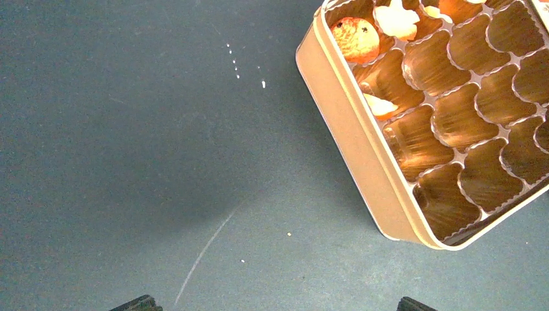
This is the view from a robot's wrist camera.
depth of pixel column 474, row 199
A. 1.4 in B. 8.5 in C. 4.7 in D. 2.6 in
B.
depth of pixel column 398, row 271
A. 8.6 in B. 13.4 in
A.
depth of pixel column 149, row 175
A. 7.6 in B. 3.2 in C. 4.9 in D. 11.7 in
A.
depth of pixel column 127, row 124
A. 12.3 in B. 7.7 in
B.
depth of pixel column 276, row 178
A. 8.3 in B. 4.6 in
A.
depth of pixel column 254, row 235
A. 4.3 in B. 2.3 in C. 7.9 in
C.
